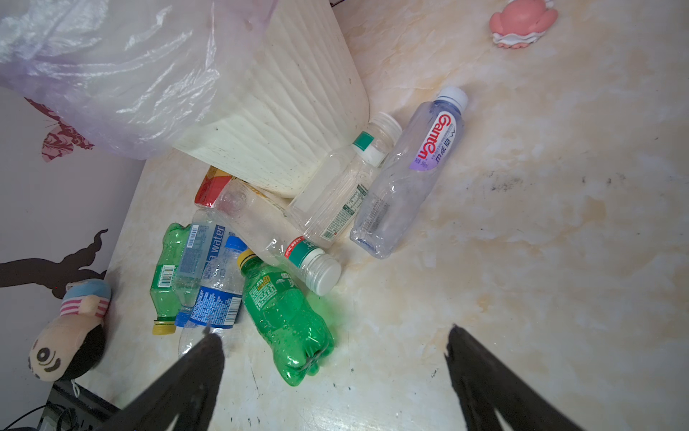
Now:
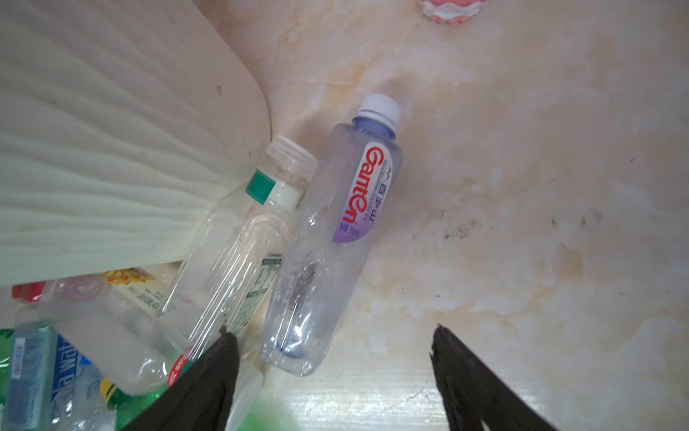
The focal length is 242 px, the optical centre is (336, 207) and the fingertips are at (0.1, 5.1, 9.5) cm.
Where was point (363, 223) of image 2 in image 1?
[431, 161]
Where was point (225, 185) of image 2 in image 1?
[340, 140]
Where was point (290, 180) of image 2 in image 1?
[383, 139]
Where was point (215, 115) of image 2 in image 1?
[345, 94]
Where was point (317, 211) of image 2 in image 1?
[400, 153]
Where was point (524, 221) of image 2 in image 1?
[559, 180]
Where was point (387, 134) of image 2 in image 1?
[455, 111]
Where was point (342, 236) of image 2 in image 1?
[416, 165]
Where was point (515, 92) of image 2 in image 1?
[561, 93]
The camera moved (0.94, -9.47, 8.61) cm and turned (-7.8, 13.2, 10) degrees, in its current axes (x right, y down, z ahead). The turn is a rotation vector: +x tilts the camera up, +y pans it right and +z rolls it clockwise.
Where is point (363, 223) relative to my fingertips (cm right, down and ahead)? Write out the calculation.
In image 1: (431, 161)
Lens distortion: small
Without the rotation = (431, 161) rotated by (7.8, -13.2, -10) degrees = (362, 119)
Parallax in y = 119 - 223 = -104 px
Pixels from centre = 119 - 207 = -88 px
Depth = (focal length * move down - pixels from centre * move ahead) / parallax = (242 * (-9.47) - (-88) * 8.61) / (-104) = (-2291.74 - (-757.68)) / (-104) = -1534.06 / (-104) = 14.8 cm
Right of the camera = (x - centre x) * depth / focal length = (363 - 336) * 14.8 / 242 = 1.7 cm
Down from the camera = (y - centre y) * depth / focal length = (223 - 207) * 14.8 / 242 = 1.0 cm
Offset = (right, down, depth) - fingertips = (1.7, 1.0, 14.8) - (0.1, 5.1, 9.5) = (1.6, -4.1, 5.3) cm
Between the fingers? no
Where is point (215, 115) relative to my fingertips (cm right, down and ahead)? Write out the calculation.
In image 1: (345, 94)
Lens distortion: small, but non-square pixels can throw off triangulation
Depth by eye ~ 17.3 cm
Right of the camera ~ -8.7 cm
Down from the camera ~ -6.1 cm
Offset = (right, down, depth) - fingertips = (-8.7, -6.1, 17.3) - (0.1, 5.1, 9.5) = (-8.8, -11.2, 7.8) cm
Between the fingers? no
